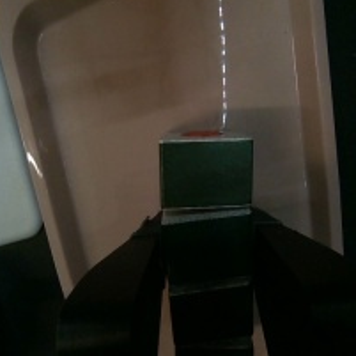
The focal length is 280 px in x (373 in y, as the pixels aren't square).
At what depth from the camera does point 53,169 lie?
0.500ft

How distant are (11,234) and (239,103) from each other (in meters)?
0.139

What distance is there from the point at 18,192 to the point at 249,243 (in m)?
0.127

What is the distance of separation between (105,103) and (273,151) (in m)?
0.094

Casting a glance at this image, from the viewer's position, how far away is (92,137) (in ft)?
0.501

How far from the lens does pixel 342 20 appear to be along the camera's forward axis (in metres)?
0.143

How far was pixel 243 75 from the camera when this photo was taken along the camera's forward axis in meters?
0.147

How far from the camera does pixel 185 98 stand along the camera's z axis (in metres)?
0.149

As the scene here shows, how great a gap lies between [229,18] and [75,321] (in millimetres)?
126

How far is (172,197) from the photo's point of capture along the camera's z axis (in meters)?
0.105

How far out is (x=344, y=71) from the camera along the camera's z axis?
14.6 centimetres

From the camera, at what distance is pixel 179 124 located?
15.1 centimetres

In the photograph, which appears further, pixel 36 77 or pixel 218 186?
pixel 36 77

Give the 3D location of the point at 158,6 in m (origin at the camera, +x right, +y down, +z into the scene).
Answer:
(-0.010, -0.065, 0.143)

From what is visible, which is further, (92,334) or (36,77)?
(36,77)

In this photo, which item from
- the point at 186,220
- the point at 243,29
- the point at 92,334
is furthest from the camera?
the point at 243,29

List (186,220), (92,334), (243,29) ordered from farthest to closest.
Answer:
1. (243,29)
2. (186,220)
3. (92,334)

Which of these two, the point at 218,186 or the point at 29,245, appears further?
the point at 29,245

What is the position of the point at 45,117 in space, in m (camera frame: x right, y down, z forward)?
(-0.070, -0.024, 0.150)

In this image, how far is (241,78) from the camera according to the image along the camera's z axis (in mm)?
147

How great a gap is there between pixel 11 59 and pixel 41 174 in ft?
0.147

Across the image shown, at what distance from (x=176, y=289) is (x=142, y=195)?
0.197ft

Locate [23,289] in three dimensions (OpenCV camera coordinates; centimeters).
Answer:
(-9.1, 5.0, 16.6)
